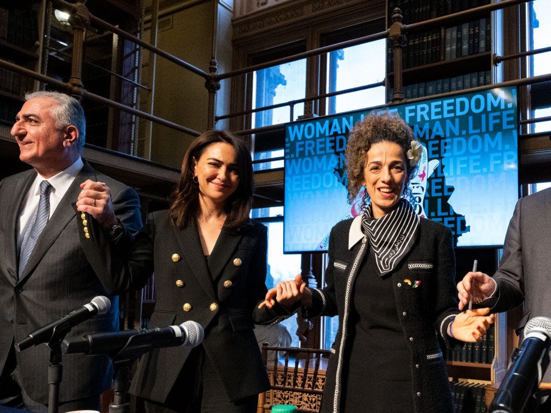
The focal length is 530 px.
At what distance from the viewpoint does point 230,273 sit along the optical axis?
1599mm

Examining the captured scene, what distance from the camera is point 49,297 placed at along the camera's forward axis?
172cm

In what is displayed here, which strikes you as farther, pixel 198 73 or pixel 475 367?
pixel 198 73

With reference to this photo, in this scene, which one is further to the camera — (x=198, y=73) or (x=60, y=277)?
(x=198, y=73)

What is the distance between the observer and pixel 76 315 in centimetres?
106

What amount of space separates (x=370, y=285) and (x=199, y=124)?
500cm

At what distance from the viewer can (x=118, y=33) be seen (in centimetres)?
396

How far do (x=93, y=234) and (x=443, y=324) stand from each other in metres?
0.98

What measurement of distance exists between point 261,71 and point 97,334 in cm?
562

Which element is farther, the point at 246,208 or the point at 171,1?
the point at 171,1

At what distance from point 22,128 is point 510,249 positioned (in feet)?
5.04

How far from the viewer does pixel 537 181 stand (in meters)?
3.42

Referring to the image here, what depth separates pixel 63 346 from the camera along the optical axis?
798 mm

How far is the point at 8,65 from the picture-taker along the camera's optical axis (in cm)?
335

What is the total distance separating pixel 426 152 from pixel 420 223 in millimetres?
2098

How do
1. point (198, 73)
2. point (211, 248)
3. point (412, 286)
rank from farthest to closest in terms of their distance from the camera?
point (198, 73) > point (211, 248) > point (412, 286)

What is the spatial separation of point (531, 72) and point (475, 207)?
1627mm

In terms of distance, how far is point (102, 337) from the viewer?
0.77m

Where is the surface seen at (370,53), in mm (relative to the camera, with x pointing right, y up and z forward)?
(947, 1468, 5186)

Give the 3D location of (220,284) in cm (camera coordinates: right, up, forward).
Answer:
(-15, -23, 158)

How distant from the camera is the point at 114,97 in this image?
222 inches

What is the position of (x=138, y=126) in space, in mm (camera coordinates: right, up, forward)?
(-1412, 832, 6154)

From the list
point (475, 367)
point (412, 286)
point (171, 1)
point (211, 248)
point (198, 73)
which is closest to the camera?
point (412, 286)
